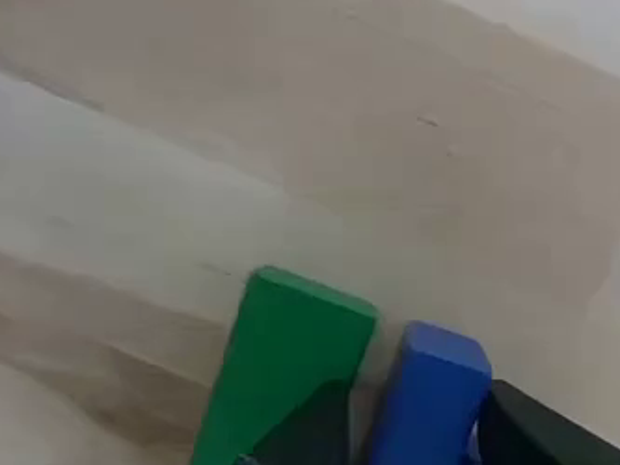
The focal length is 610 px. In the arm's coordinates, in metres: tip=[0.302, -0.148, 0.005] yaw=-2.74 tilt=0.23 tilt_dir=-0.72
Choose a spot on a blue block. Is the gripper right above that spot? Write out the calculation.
Blue block: at (417, 415)
Where the gripper would land: (427, 411)
Error right in the image ~ -0.001 m
Error up in the image ~ 0.000 m
Image right, in the arm's axes = (cos(yaw), sin(yaw)) = (cos(-2.74), sin(-2.74)) = (-0.920, -0.391)
Image up, in the arm's axes = (-sin(yaw), cos(yaw)) = (0.391, -0.920)
Move = error right * image right + error up * image up = -0.001 * (-0.920, -0.391) + 0.000 * (0.391, -0.920) = (0.001, 0.000) m
Goal = tip + move = (0.302, -0.148) + (0.001, 0.000) = (0.303, -0.148) m
Distance to move = sqrt(0.001**2 + 0.000**2) = 0.001 m
Lined up (within 0.02 m)? 0.001 < 0.02, so yes
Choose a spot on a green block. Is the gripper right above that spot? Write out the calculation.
Green block: at (289, 358)
Where the gripper would land: (427, 411)
Error right in the image ~ -0.026 m
Error up in the image ~ 0.008 m
Image right, in the arm's axes = (cos(yaw), sin(yaw)) = (cos(-2.74), sin(-2.74)) = (-0.920, -0.391)
Image up, in the arm's axes = (-sin(yaw), cos(yaw)) = (0.391, -0.920)
Move = error right * image right + error up * image up = -0.026 * (-0.920, -0.391) + 0.008 * (0.391, -0.920) = (0.027, 0.003) m
Goal = tip + move = (0.302, -0.148) + (0.027, 0.003) = (0.329, -0.145) m
Distance to move = sqrt(0.027**2 + 0.003**2) = 0.027 m
Lined up (within 0.02 m)? 0.027 >= 0.02, so no
